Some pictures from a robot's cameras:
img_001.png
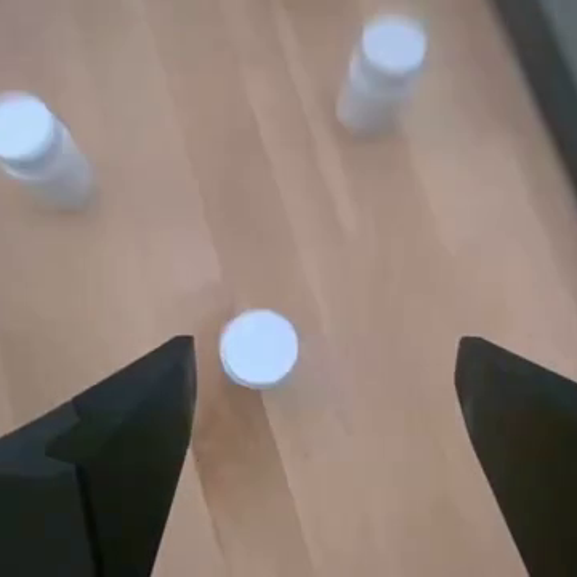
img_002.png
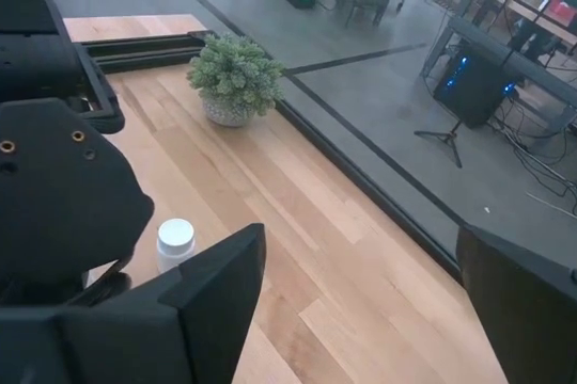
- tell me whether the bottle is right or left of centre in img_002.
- Left
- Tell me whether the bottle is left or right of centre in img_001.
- Left
